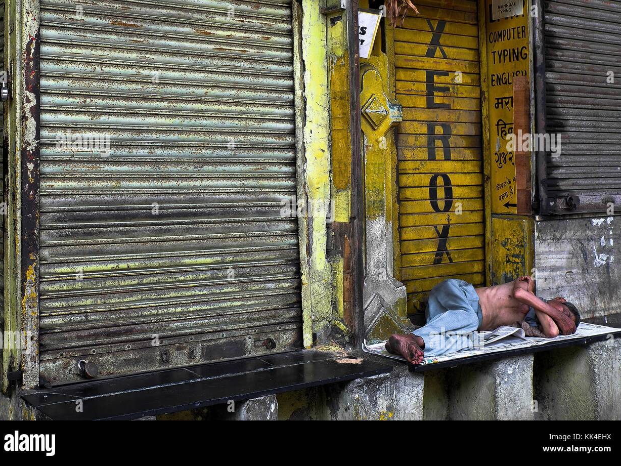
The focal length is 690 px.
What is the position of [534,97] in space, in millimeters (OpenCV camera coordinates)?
(2132, -1291, 6630)

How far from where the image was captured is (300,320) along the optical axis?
218 inches

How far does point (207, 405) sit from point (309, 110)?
2.53 m

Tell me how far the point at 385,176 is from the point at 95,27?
2.69 metres

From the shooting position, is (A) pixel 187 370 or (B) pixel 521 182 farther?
(B) pixel 521 182

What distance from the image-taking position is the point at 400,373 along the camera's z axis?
5101mm

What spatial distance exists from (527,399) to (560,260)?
1.66m

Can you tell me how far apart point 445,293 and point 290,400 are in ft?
5.73

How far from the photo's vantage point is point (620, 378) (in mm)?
6251

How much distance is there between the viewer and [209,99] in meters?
5.15

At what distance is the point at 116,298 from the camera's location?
4803 millimetres

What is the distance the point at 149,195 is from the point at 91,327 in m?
0.99

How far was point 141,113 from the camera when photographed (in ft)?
16.1

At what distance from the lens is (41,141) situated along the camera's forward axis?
4.54 meters

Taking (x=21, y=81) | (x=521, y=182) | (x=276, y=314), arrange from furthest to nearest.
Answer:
1. (x=521, y=182)
2. (x=276, y=314)
3. (x=21, y=81)

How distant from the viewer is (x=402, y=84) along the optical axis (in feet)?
21.7

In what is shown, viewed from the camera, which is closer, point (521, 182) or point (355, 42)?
point (355, 42)

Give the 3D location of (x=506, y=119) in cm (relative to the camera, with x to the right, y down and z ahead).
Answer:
(194, -113, 689)

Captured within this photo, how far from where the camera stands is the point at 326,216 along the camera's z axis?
565cm

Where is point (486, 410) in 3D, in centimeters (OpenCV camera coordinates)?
(144, 145, 570)

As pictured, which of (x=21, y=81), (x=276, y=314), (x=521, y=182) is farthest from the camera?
(x=521, y=182)

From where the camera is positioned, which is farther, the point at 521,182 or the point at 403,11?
the point at 521,182

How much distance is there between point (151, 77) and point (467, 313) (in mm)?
3167
